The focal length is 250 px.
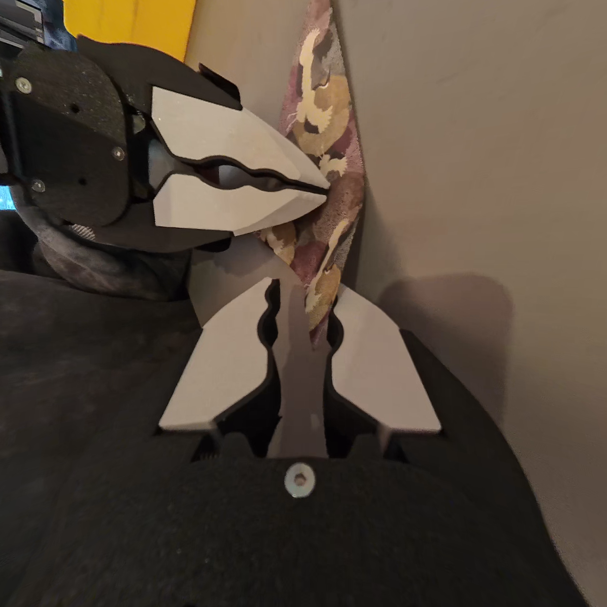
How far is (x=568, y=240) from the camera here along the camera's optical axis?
0.262 feet

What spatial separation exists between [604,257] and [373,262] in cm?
7.6

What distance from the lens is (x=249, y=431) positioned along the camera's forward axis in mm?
70

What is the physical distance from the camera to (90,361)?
22.1 cm

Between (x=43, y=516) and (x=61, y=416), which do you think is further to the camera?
(x=61, y=416)

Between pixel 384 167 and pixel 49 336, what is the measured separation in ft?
0.934

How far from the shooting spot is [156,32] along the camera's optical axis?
26.1cm

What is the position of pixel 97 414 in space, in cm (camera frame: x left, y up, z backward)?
(16.3, -8.8, -20.1)

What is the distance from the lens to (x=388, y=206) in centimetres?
12.3

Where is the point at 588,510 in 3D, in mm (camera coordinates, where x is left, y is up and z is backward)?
(-87, -63, -78)

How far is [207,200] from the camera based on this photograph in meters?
0.133

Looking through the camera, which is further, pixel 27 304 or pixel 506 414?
pixel 27 304

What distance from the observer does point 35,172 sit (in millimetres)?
121

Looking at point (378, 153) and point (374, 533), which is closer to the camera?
point (374, 533)

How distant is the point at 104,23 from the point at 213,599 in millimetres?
404

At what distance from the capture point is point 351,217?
132 millimetres

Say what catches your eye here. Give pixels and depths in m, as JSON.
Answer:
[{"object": "yellow panel", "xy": [131, 26], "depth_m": 0.249}, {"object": "paper", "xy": [328, 137], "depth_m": 0.147}]

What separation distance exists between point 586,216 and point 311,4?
185 mm
